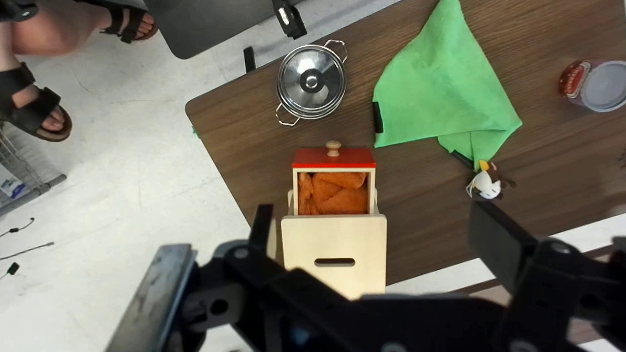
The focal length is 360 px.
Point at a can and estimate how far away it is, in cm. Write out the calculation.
Position in the image: (599, 85)
Edges: (592, 60), (592, 110)
Apparent span = 110 − 60 = 50 px
Physical span ≈ 6.5 cm
Depth = focal length × physical span ÷ apparent span = 360 × 6.5 ÷ 50 = 46.8 cm
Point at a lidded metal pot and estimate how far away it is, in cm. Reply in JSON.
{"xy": [311, 83], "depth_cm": 52.4}
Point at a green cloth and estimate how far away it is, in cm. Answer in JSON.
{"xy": [440, 92], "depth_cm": 50.3}
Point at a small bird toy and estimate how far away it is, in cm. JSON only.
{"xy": [486, 183], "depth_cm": 52.2}
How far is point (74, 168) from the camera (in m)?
1.49
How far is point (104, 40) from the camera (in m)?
1.30
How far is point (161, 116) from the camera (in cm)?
138.9
